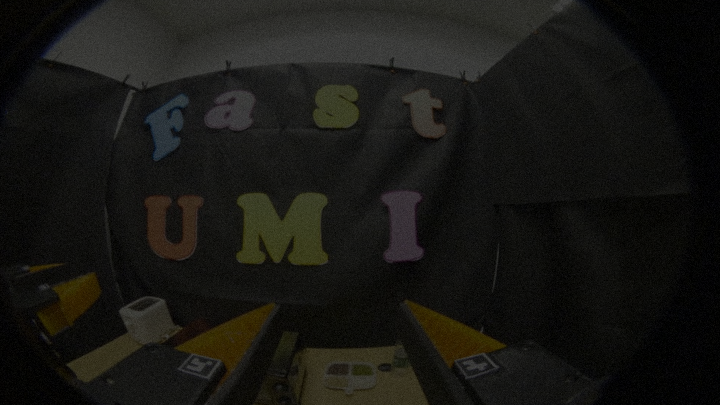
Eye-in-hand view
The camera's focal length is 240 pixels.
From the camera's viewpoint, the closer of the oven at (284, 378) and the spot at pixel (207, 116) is the oven at (284, 378).
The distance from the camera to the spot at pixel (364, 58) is 1105 millimetres.
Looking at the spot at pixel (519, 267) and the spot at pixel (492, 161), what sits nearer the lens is the spot at pixel (519, 267).
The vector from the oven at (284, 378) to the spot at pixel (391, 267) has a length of 609 millimetres.
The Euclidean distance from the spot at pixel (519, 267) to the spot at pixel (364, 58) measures 1396 millimetres.
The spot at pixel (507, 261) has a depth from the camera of 828 millimetres.
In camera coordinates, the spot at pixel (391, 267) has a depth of 871 millimetres.
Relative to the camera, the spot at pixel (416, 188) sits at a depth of 942 millimetres.
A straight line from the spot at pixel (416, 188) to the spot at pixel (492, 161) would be 428 millimetres long.
